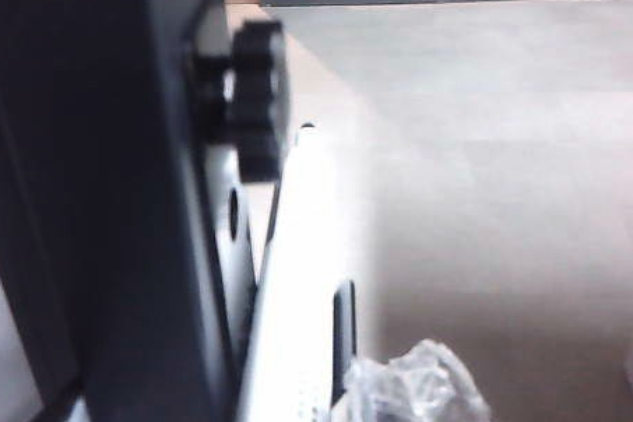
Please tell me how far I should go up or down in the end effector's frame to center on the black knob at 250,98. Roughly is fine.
Up: 4 centimeters
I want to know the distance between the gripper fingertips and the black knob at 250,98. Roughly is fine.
Approx. 4 centimeters
